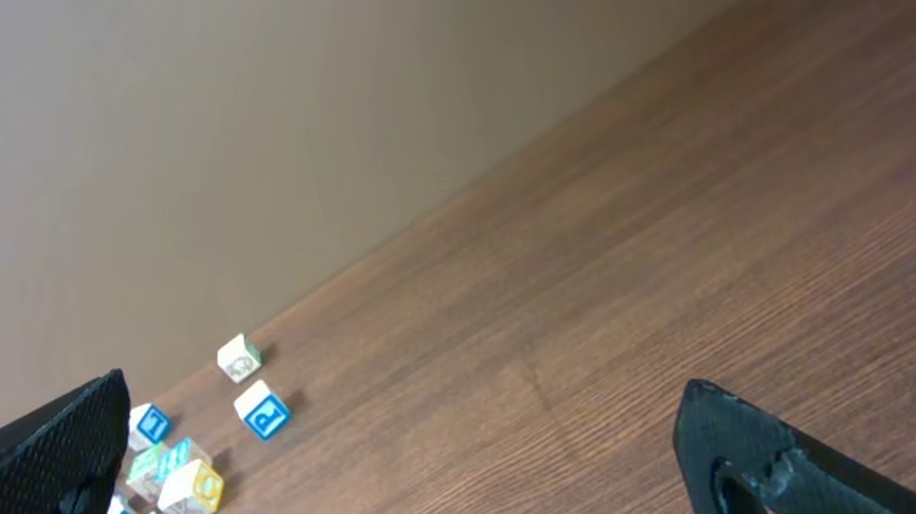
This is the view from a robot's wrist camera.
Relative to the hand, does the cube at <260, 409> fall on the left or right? Left, no doubt.
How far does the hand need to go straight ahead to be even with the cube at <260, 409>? 10.5 in or so.
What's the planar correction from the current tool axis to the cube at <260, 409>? The gripper should go 4.5 in to the left and 10.6 in down.
